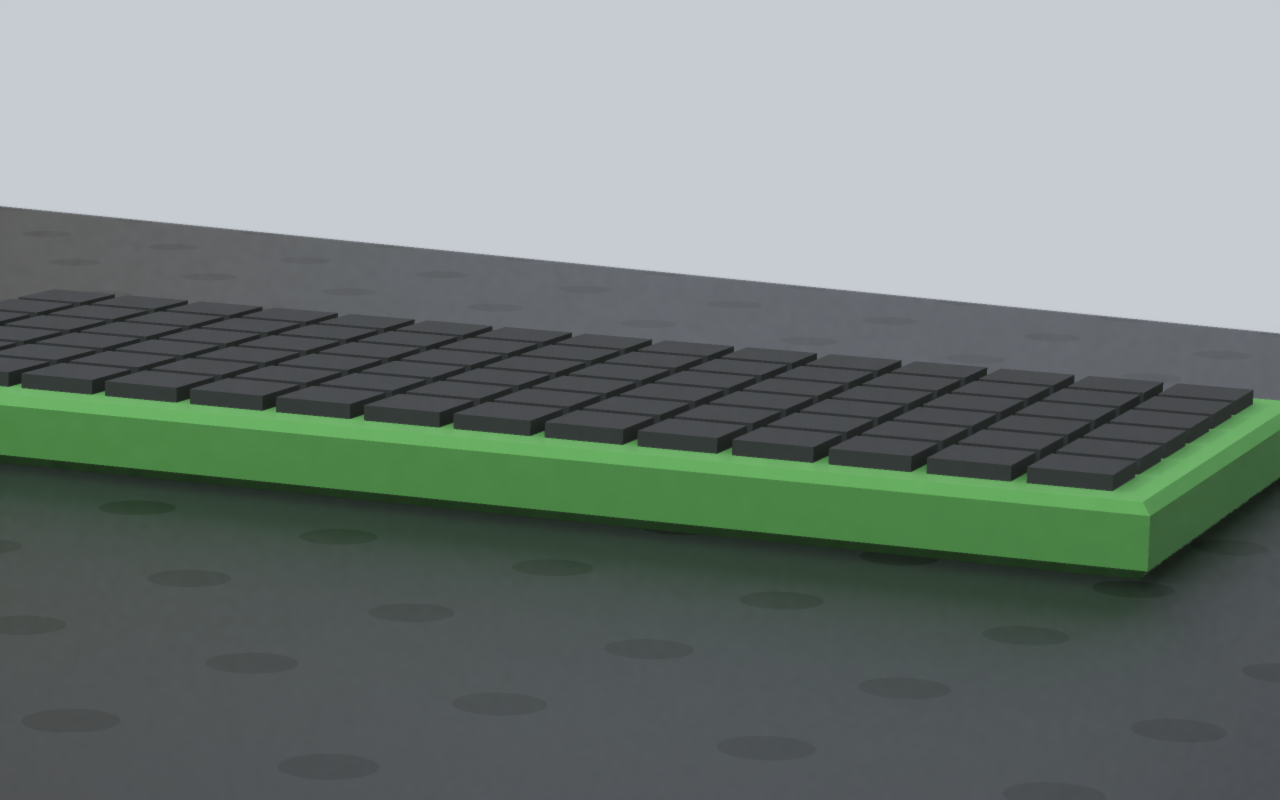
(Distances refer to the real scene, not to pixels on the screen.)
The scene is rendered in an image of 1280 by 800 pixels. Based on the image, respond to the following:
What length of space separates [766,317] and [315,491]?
10.96 inches

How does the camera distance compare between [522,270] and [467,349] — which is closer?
[467,349]

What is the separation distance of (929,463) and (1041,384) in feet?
0.312

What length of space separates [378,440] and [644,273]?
1.158ft

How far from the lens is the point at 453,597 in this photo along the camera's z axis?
66.9 centimetres

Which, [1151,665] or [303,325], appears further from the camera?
[303,325]

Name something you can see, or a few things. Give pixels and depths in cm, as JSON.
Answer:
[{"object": "keyboard", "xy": [633, 430], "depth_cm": 74.5}]

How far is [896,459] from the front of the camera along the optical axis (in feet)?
2.364

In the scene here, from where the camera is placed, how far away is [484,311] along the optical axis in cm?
101.3

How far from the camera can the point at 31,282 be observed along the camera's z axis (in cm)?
104.5

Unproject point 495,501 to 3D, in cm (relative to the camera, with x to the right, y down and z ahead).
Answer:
(-2.7, 1.9, 74.2)

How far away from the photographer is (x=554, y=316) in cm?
100.7

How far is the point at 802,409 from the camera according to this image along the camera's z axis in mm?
768

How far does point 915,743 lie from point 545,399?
210mm

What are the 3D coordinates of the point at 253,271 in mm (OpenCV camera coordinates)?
(-106, -35, 1079)

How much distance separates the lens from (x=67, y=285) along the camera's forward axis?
3.416 ft

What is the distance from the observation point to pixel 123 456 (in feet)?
2.527
